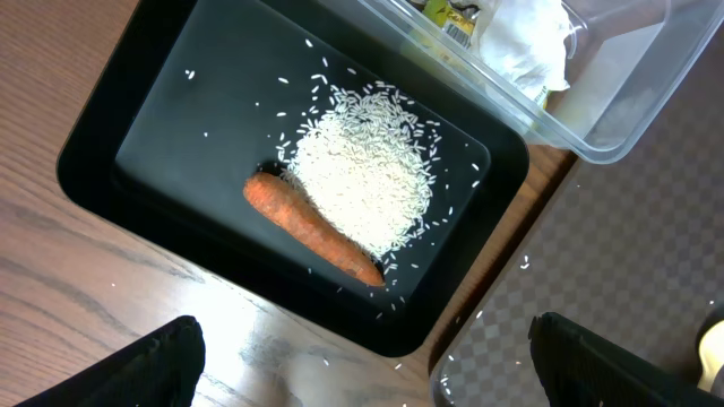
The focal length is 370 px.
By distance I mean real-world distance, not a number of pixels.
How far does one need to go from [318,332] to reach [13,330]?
9.00 inches

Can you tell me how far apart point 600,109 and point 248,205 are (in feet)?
0.831

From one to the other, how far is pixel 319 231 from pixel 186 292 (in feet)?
0.389

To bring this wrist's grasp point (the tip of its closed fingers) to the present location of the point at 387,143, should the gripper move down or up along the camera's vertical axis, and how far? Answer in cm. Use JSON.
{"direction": "up", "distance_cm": 8.1}

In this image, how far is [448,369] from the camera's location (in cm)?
32.0

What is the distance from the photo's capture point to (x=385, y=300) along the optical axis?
30.2 centimetres

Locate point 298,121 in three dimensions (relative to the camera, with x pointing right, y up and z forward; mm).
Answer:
(-50, 61, 273)

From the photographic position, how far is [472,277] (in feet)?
1.019

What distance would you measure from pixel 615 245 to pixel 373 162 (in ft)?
0.745

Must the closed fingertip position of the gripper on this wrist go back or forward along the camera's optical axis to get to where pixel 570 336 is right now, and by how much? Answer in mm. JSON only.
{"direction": "back", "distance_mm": 20}

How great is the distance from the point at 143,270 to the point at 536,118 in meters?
0.292

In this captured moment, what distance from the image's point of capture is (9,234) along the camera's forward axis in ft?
0.865

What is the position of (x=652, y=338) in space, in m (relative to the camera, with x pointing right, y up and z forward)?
(0.267, -0.125, 0.337)

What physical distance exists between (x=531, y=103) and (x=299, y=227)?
16.6 cm

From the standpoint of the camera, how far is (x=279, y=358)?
0.302 meters

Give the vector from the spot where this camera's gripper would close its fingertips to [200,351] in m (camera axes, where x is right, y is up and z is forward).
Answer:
(-0.042, -0.005, 0.001)

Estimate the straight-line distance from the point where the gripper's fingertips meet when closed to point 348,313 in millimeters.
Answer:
208

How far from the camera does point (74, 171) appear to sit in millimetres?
235

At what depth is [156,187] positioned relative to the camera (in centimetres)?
27.0

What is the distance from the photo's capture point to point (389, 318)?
303 mm

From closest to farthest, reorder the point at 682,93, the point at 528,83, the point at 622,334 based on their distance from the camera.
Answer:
1. the point at 528,83
2. the point at 682,93
3. the point at 622,334

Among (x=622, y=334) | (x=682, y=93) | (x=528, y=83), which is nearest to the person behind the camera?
(x=528, y=83)

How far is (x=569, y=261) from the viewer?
31.6 centimetres

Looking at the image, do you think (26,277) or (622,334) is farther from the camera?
(622,334)

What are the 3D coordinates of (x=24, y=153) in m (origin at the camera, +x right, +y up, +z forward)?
(-0.240, 0.036, 0.257)

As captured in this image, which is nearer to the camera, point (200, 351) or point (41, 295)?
point (200, 351)

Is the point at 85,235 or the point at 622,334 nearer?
the point at 85,235
